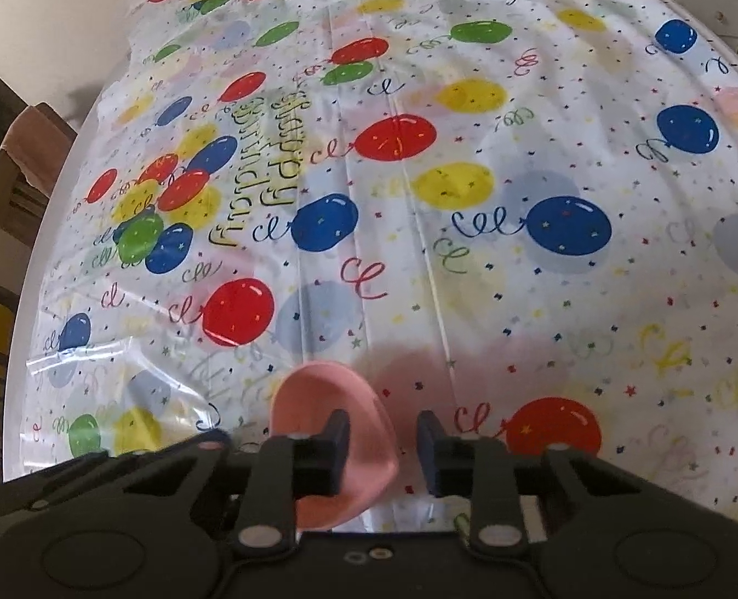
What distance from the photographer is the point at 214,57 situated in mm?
394

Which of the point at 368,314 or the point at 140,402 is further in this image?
the point at 140,402

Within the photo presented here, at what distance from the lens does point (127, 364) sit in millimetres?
246

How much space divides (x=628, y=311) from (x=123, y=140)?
1.647 feet

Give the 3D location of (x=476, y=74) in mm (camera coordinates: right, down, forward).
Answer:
(76, -165, 258)

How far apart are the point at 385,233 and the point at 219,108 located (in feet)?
0.780

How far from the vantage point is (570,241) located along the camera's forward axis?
19.0cm

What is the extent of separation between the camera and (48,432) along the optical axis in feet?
0.827

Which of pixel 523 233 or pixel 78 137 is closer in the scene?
pixel 523 233

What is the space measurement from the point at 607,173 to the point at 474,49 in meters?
0.154

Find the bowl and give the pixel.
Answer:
(331, 400)

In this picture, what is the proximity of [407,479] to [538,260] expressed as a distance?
12.2 cm

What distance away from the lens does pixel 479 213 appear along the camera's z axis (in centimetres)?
21.1

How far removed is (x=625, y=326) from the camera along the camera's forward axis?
6.52 inches

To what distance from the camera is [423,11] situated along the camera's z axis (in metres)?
0.314

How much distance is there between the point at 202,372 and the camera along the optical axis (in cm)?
22.4

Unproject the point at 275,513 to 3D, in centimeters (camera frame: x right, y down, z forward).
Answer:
(-1.6, 3.6, 6.2)

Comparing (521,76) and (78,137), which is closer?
(521,76)
